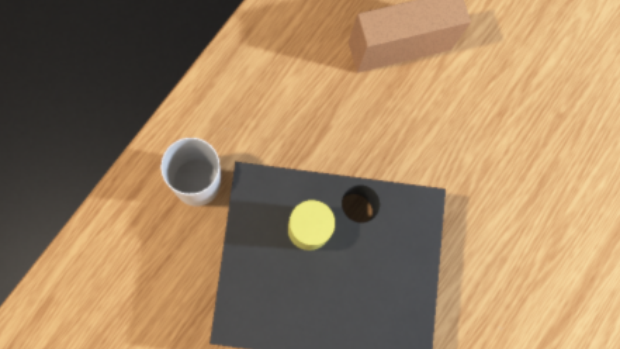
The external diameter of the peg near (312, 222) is 4.0 cm.
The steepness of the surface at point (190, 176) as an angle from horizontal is 0 deg.
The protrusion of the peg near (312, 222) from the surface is 4.5 cm.
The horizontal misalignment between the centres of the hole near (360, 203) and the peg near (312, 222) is 5.5 cm.
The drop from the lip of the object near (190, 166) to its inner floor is 7.9 cm.
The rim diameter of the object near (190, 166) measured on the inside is 5.1 cm.
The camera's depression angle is 78 deg.
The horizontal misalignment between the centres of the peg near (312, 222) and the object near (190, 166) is 12.2 cm.
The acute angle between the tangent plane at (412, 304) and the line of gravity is 90 deg.
